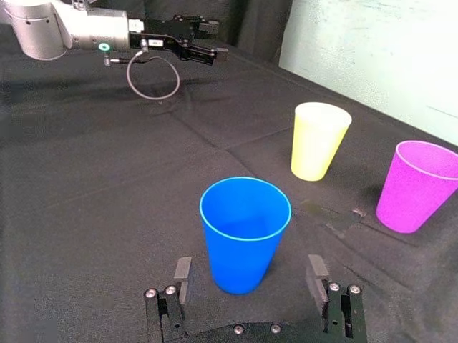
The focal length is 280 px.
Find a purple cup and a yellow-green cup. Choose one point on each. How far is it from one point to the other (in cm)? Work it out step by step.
Purple cup: pixel (420, 184), depth ≈ 25.1 cm
Yellow-green cup: pixel (320, 138), depth ≈ 30.7 cm
Gap across the image ≈ 8.7 cm
Depth gap = 30.7 − 25.1 = 5.6 cm
Total distance = √(gap across the image² + depth gap²) = √(8.7² + 5.6²) = 10.3 cm
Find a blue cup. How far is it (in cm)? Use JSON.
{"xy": [245, 233], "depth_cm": 25.1}
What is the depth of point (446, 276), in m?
0.256
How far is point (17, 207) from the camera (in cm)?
29.1
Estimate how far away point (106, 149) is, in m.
0.383
